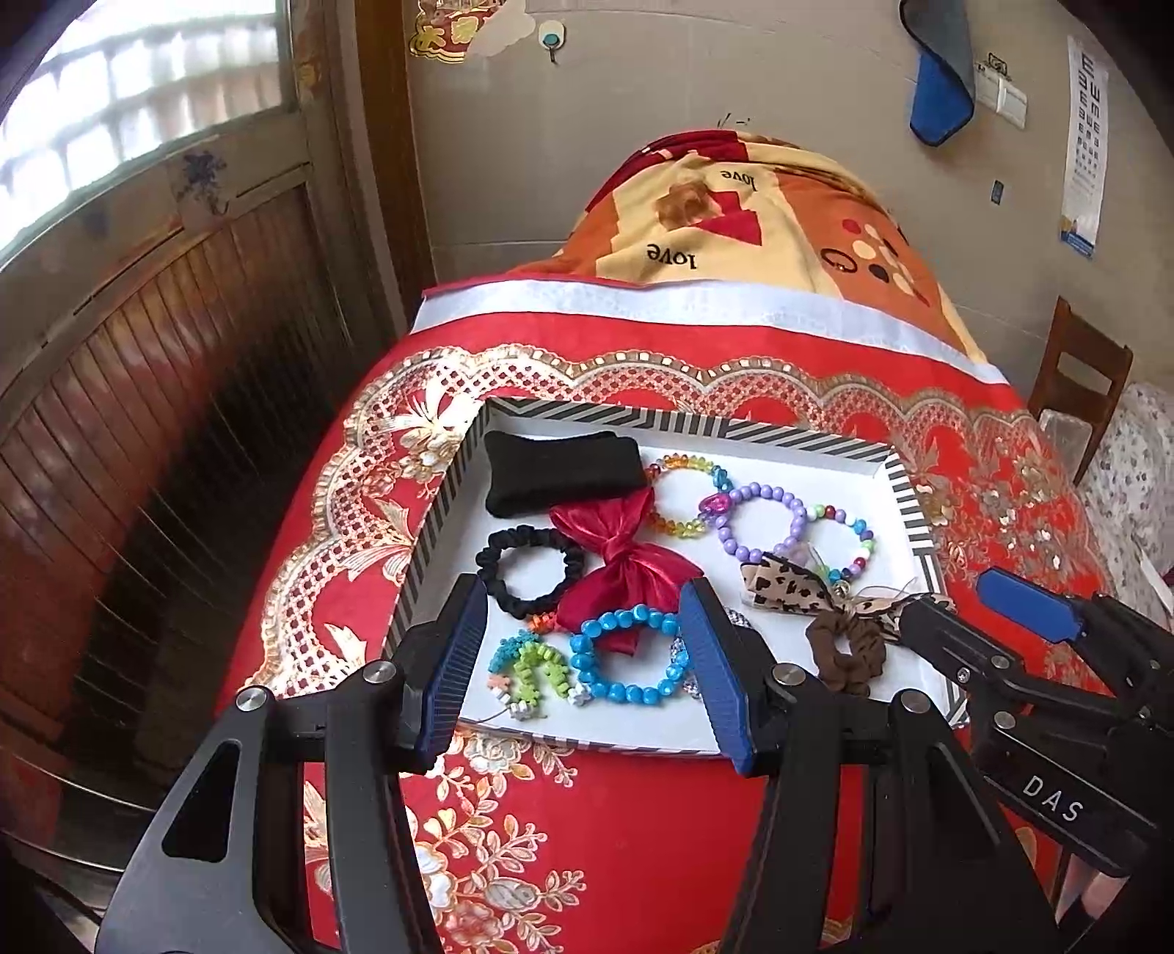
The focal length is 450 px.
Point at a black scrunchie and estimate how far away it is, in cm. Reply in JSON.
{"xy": [523, 534], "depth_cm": 27.6}
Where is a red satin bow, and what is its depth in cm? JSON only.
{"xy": [650, 574], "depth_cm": 24.8}
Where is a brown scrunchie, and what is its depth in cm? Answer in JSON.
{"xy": [845, 674], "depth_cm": 20.2}
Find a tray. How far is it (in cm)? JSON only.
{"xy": [858, 475], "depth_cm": 32.3}
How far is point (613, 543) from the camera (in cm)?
26.2
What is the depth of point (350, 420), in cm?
35.7
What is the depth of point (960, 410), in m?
0.351
